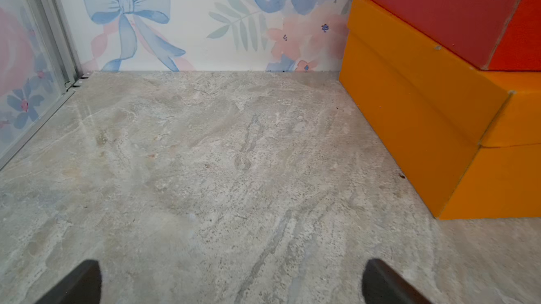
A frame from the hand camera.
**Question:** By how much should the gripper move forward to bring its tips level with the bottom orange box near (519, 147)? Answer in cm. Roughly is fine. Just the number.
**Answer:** 10

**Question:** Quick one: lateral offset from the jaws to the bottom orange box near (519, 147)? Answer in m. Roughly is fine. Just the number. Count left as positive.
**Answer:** -0.20

